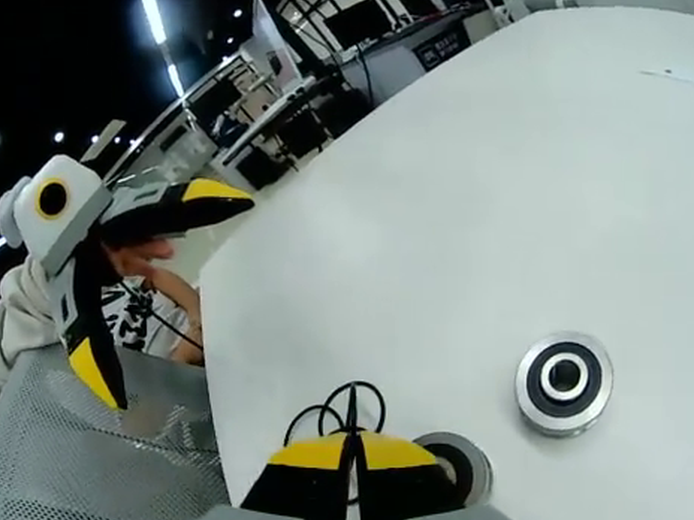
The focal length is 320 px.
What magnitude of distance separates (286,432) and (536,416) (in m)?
0.14

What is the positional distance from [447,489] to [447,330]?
103mm

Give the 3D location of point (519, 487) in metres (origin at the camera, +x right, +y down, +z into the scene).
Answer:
(0.068, 0.086, 0.085)

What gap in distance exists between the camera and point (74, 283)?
0.505 feet

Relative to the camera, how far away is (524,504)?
0.257ft

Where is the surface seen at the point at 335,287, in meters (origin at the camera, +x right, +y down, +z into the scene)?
(-0.009, 0.021, 0.244)

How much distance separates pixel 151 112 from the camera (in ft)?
13.84

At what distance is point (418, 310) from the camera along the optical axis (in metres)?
0.18

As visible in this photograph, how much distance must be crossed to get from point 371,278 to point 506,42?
0.63 metres

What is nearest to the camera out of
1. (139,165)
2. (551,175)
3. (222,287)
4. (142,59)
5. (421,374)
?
(421,374)

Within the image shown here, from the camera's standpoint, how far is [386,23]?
2164 millimetres

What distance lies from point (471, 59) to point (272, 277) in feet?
1.82

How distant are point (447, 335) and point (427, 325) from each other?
16 mm

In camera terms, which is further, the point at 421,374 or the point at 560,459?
the point at 421,374

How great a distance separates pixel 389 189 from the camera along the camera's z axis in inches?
11.88

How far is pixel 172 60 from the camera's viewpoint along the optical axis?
3.38 metres

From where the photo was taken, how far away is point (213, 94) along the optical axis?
3.04 m

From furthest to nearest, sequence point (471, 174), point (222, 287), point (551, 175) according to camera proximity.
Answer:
point (222, 287) → point (471, 174) → point (551, 175)

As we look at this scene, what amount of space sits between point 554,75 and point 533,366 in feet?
1.25

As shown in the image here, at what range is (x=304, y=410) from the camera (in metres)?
0.18

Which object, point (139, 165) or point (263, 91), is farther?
point (139, 165)

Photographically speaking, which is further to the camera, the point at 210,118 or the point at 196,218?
the point at 210,118

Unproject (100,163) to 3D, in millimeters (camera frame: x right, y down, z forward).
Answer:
(-4342, -1825, 4174)
